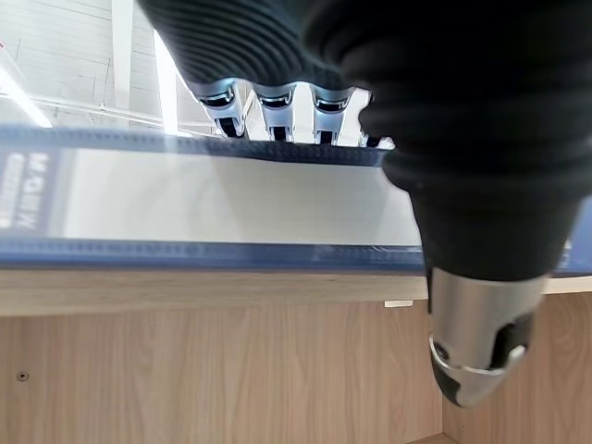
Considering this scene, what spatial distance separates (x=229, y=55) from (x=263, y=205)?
38mm

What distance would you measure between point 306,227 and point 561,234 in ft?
0.190

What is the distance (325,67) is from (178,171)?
48mm

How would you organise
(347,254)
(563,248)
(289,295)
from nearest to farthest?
1. (563,248)
2. (347,254)
3. (289,295)

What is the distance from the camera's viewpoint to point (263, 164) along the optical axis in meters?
0.087

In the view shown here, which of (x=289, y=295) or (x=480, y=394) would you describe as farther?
(x=289, y=295)

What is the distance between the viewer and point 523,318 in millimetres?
65

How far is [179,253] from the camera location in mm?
80

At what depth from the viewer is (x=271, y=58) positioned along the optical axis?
0.072 m

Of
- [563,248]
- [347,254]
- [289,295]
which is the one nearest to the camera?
[563,248]

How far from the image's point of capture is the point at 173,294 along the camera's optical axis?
10.6 cm

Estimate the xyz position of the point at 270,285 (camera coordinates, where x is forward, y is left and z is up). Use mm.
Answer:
(115, 12, -19)

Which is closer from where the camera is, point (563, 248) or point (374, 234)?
point (563, 248)

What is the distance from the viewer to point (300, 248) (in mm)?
83

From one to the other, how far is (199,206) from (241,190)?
13 mm

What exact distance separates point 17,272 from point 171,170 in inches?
1.80

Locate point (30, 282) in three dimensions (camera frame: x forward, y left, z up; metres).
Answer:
(0.085, 0.079, -0.013)

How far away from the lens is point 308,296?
0.440 feet

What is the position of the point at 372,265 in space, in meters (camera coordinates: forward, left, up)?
(0.087, -0.021, -0.008)

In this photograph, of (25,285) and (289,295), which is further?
(289,295)

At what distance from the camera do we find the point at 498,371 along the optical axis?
0.072 metres

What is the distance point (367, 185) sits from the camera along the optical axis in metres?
0.092
